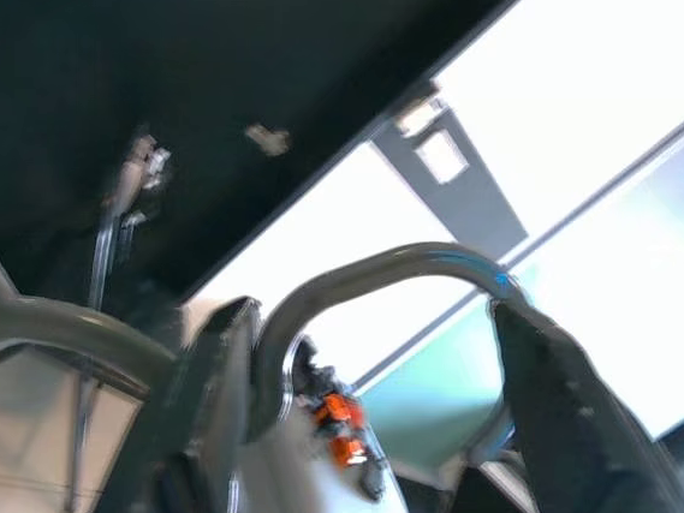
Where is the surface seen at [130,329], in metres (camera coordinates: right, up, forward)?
(-0.045, -0.016, 0.105)

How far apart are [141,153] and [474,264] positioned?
0.815 metres

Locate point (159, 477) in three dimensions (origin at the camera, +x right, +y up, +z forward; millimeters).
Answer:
(-25, -30, 66)

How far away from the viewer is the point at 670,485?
0.064 m

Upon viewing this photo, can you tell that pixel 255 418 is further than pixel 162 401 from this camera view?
Yes

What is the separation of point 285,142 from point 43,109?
467 millimetres

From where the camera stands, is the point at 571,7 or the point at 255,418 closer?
the point at 255,418

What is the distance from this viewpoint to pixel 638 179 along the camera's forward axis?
1357 mm

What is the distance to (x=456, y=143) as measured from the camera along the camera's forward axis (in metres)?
1.192

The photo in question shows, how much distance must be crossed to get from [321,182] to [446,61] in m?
0.395

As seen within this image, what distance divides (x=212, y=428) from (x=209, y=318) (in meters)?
0.029

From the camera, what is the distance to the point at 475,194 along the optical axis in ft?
4.219

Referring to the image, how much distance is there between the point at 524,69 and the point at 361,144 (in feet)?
1.399

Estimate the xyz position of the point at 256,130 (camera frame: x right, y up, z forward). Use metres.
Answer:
(-0.185, 0.273, 1.048)

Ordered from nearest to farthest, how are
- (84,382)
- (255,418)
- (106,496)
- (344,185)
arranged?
1. (106,496)
2. (255,418)
3. (84,382)
4. (344,185)

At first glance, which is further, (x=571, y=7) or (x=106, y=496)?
(x=571, y=7)

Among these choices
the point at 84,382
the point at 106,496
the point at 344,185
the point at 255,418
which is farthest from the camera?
the point at 344,185

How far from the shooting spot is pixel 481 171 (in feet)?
4.112

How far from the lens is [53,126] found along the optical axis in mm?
915

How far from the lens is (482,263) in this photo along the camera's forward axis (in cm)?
10.9

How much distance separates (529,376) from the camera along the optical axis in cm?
9.0

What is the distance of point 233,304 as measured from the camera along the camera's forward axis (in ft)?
0.334

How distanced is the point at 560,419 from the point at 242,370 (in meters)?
0.058
